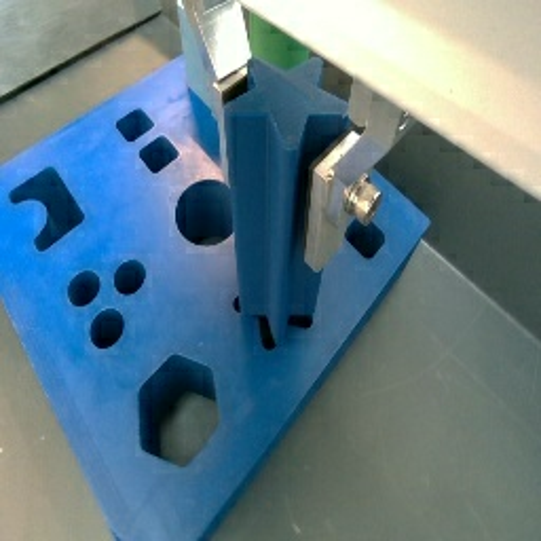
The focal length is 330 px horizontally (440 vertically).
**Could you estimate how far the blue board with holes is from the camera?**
About 8.0 inches from the camera.

